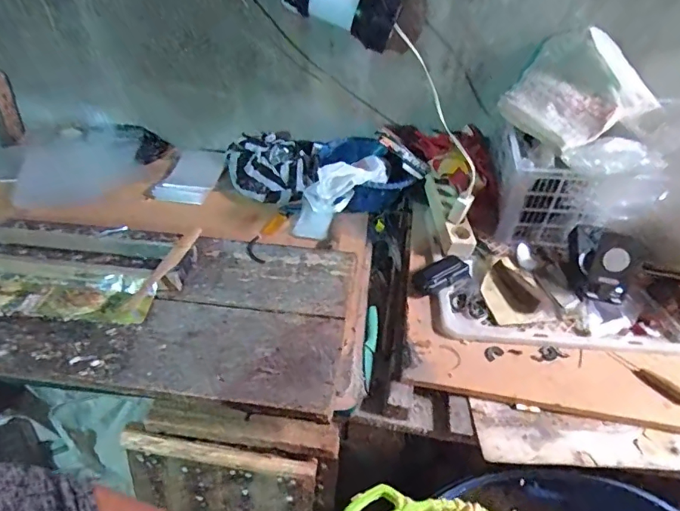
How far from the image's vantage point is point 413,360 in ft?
2.481

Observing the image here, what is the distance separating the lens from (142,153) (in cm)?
126.3

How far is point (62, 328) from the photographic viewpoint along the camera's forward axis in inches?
30.22

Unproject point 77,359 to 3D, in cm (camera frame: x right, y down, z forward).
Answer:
(-39.8, 15.7, 71.2)

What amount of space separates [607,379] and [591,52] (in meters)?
0.629

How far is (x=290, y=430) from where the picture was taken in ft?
2.398

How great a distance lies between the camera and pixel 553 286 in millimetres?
885

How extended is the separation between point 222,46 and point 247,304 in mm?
763

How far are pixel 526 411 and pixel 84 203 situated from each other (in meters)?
1.019

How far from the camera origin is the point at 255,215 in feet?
3.493

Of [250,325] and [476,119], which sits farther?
[476,119]

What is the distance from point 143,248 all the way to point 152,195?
10.47 inches

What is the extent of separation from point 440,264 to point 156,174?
0.798 metres

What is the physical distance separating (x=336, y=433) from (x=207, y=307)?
0.970 ft

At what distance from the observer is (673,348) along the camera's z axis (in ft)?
2.592

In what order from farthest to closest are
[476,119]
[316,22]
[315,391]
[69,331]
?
[476,119], [316,22], [69,331], [315,391]

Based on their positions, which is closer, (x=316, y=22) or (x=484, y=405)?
(x=484, y=405)

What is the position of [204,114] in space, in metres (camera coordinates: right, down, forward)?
(-0.414, -0.428, 1.429)

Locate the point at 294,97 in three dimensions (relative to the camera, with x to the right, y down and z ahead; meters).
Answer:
(-0.119, -0.410, 1.219)

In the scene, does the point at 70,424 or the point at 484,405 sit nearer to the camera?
the point at 484,405

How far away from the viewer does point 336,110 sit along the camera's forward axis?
1.194 meters

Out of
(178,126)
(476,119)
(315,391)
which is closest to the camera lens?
(315,391)

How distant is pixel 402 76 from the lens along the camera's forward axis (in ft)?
3.559
